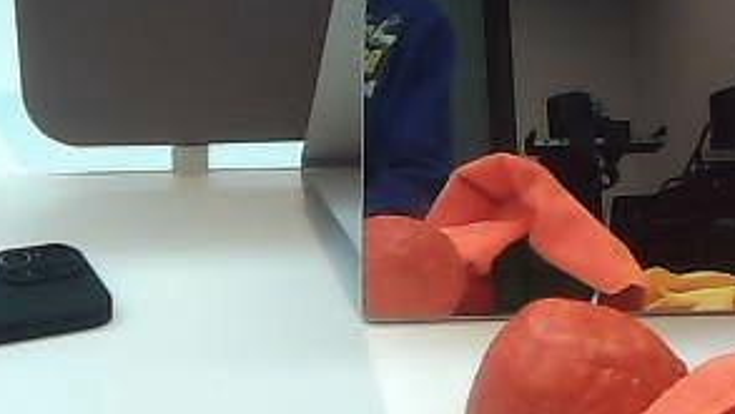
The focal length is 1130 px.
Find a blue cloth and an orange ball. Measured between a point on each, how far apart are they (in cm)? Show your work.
Blue cloth: pixel (407, 149), depth ~ 51.7 cm
Orange ball: pixel (570, 372), depth ~ 36.3 cm
Gap across the image ~ 9.5 cm
Depth gap = 51.7 - 36.3 = 15.4 cm
Total distance = sqrt(gap across the image**2 + depth gap**2) = sqrt(9.5**2 + 15.4**2) = 18.1 cm
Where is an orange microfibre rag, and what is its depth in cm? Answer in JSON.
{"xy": [502, 199], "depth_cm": 52.5}
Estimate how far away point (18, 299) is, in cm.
53.0
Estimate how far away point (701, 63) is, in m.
0.517
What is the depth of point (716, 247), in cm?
53.2
